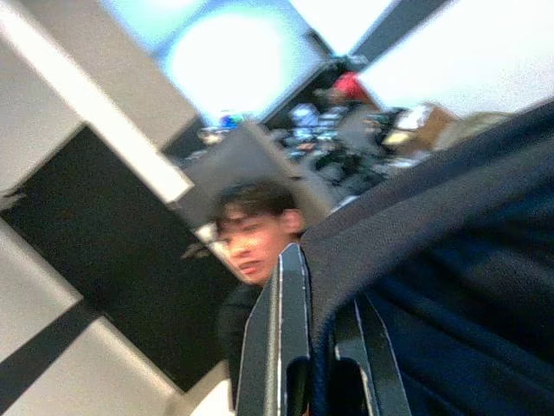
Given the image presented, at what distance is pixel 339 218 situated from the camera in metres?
0.12

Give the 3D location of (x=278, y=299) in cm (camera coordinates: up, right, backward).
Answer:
(-2.0, 0.0, -7.7)

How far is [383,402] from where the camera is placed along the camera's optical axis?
0.06m

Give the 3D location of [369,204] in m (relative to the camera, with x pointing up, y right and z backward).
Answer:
(0.000, 0.029, -0.113)

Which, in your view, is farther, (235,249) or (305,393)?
(235,249)

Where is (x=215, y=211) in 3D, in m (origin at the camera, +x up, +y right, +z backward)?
(-0.012, -0.151, -0.830)

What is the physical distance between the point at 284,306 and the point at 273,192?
2.441ft

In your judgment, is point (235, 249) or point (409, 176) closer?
point (409, 176)

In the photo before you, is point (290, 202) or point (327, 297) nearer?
point (327, 297)

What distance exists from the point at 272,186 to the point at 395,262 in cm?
75.3

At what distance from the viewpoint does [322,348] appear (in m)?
0.07

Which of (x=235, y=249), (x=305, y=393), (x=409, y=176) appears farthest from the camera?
(x=235, y=249)

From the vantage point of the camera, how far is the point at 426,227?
83 millimetres

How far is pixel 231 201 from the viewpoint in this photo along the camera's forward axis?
31.60 inches

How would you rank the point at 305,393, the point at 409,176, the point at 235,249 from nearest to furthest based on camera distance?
the point at 305,393 < the point at 409,176 < the point at 235,249

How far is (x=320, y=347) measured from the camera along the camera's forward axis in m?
0.07

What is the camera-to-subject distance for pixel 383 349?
0.07 m

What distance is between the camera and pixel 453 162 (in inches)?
4.02

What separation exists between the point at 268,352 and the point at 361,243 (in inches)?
1.41

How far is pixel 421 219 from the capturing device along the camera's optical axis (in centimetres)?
8.5

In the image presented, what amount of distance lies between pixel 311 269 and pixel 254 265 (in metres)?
0.73

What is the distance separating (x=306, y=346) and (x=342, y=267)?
2.3cm
